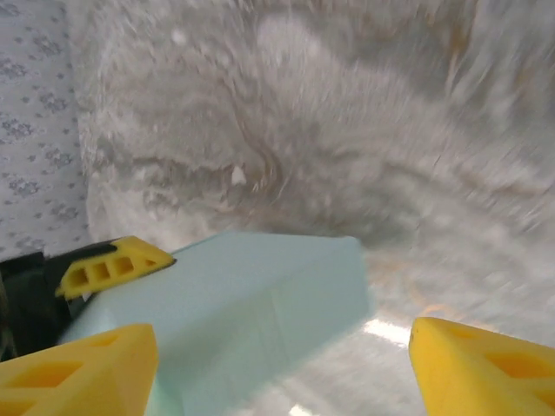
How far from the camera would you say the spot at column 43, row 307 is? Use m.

I'd estimate 0.192 m.

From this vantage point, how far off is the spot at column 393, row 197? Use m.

Estimated at 0.203 m.

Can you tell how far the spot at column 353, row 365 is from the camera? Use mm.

About 236 mm from the camera.

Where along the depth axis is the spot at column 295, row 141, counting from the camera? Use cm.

It's roughly 25.7 cm from the lens.

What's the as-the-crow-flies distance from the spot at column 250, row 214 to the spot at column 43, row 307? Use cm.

~16.5 cm

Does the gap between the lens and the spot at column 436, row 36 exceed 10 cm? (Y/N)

Y.

